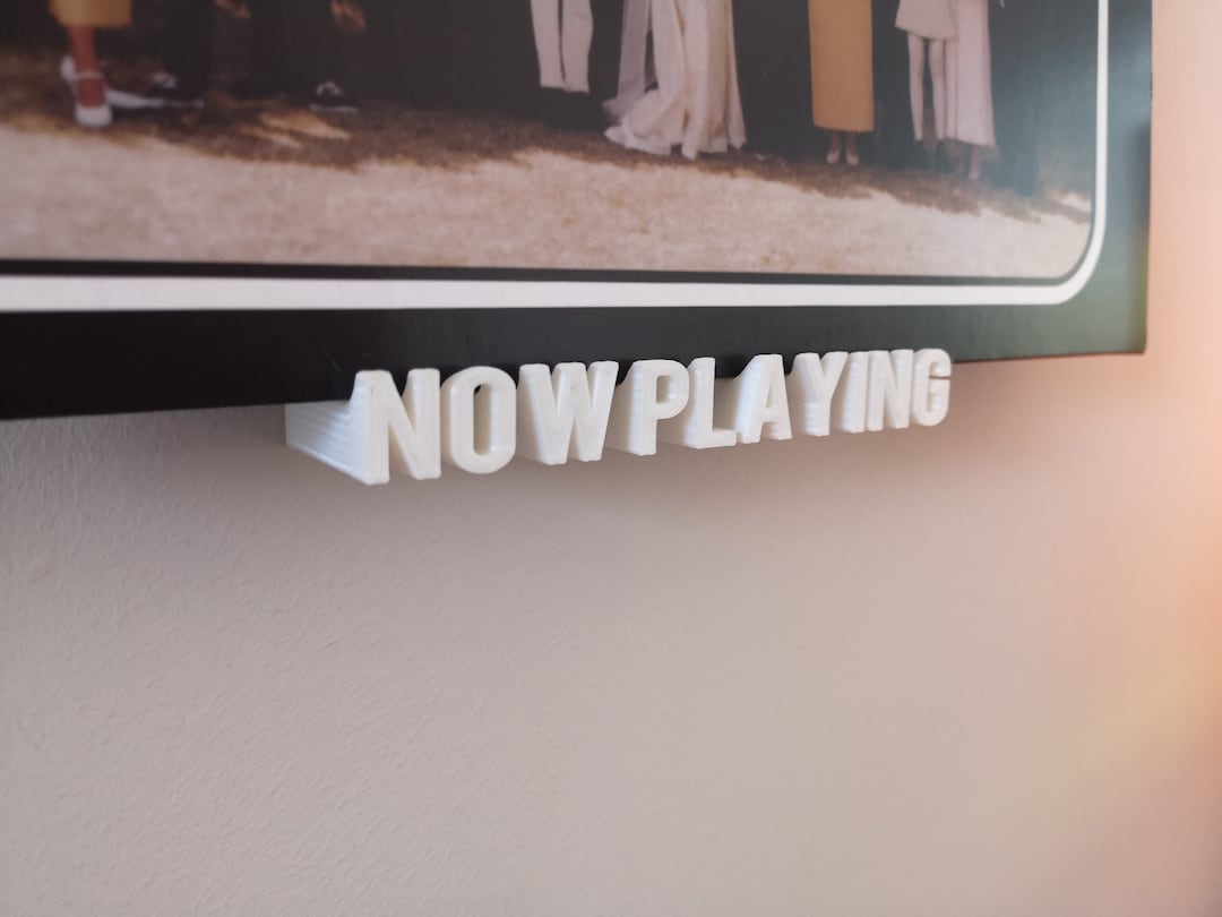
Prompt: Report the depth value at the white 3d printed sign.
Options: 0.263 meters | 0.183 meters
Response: 0.263 meters

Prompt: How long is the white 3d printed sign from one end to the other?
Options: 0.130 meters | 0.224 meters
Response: 0.130 meters

